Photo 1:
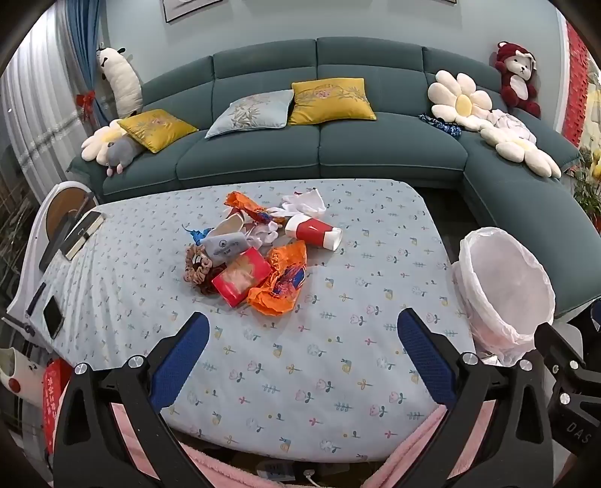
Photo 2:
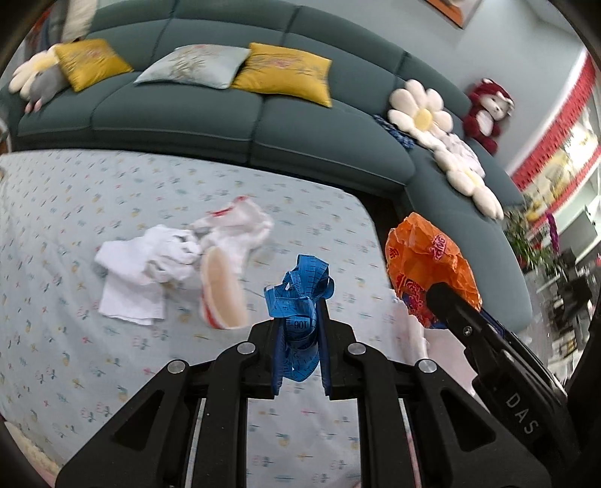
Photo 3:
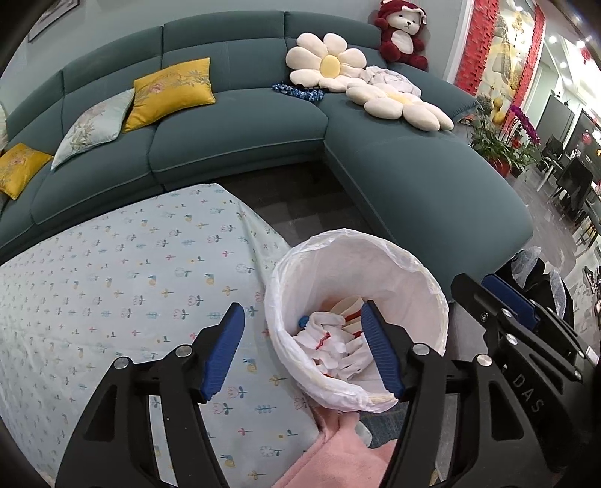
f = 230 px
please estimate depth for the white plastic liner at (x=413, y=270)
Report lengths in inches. 12.9
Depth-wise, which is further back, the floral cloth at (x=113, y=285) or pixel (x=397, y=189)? pixel (x=397, y=189)
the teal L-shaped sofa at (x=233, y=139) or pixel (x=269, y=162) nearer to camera teal L-shaped sofa at (x=233, y=139)
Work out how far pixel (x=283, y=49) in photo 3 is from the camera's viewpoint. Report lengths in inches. 37.8
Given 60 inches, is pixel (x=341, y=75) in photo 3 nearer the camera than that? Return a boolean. true
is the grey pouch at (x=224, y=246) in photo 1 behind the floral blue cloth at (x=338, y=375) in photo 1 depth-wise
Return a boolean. true
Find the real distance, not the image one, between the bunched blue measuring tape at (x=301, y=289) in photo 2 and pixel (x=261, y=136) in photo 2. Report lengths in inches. 28.9
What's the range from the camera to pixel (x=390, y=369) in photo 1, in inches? 10.1
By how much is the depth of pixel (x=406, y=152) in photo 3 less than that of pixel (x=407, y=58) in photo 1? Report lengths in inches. 14.5
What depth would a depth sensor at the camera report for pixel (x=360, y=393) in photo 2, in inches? 2.5
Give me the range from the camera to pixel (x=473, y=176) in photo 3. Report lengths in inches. 24.1
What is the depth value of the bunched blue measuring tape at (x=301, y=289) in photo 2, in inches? 5.2
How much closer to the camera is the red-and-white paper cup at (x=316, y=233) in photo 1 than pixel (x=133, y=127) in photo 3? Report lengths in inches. 11.5
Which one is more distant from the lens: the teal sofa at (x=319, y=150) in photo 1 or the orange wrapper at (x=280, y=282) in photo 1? teal sofa
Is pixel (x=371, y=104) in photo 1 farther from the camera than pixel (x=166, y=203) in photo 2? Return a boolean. true
